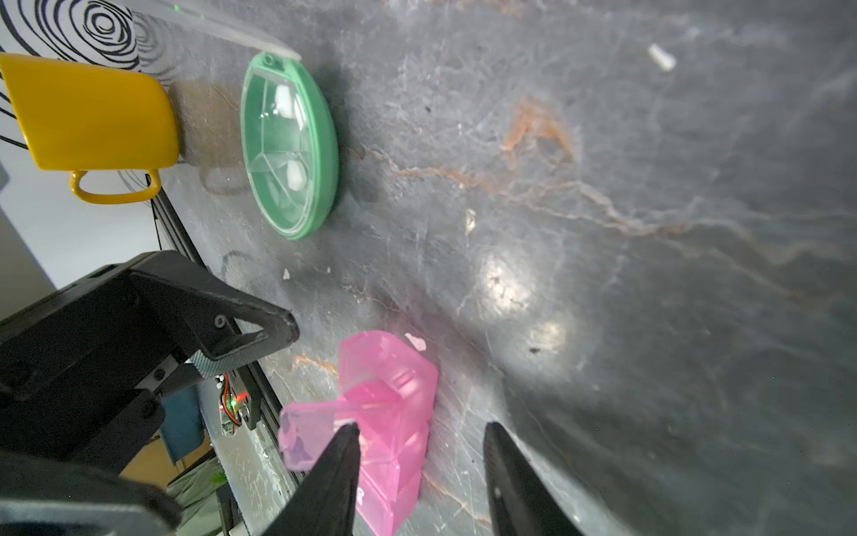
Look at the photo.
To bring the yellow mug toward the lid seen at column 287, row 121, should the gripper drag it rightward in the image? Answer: Yes.
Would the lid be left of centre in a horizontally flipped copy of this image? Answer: No.
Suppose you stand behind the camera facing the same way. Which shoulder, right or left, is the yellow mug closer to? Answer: Left.
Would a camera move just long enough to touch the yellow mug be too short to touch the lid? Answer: No.
